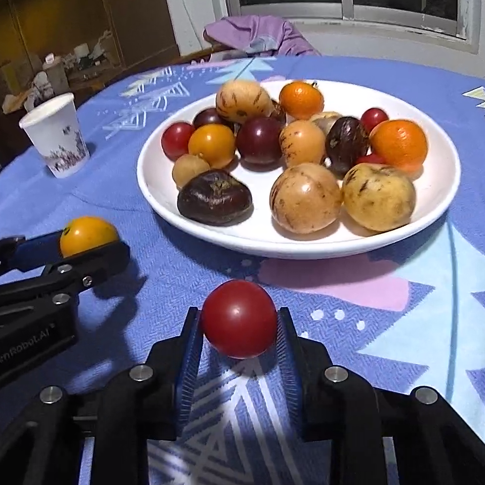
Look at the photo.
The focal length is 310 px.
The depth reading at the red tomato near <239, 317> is 11.1 cm.
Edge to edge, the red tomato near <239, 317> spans 3.0 cm.
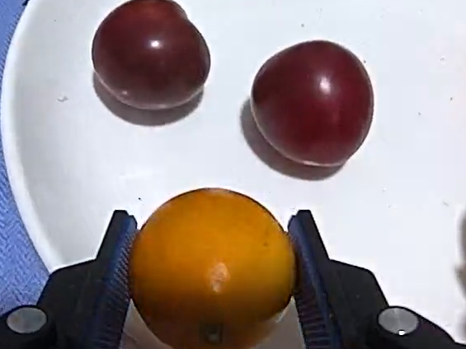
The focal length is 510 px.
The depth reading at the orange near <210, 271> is 9.6 cm.
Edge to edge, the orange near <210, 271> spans 3.4 cm.
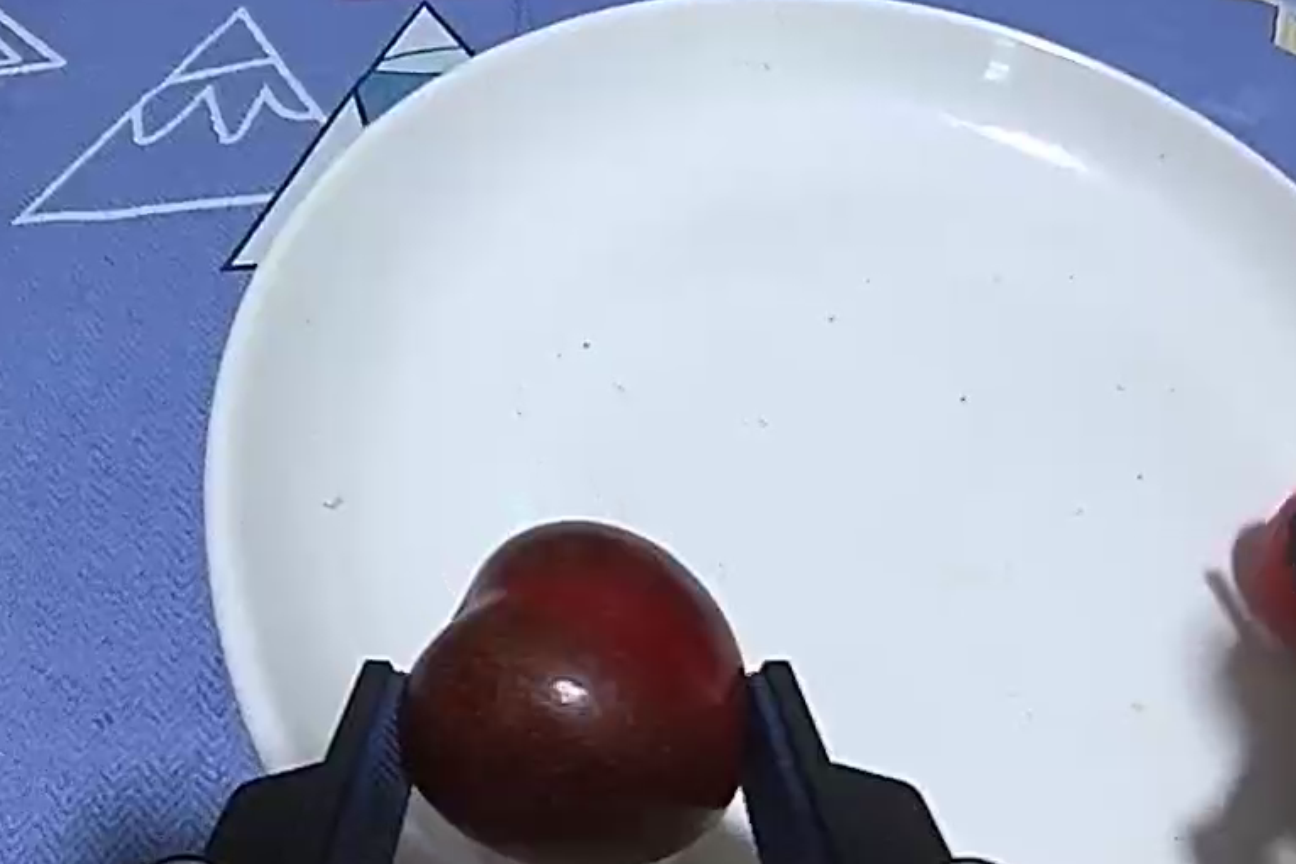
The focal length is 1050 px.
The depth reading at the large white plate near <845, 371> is 19.9 cm.
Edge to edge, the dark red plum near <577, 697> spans 3.7 cm.
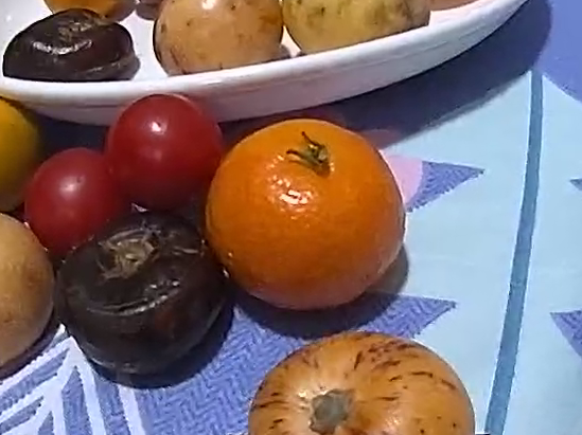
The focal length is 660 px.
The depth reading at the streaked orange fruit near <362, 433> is 10.2 cm.
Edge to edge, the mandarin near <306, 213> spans 4.3 cm.
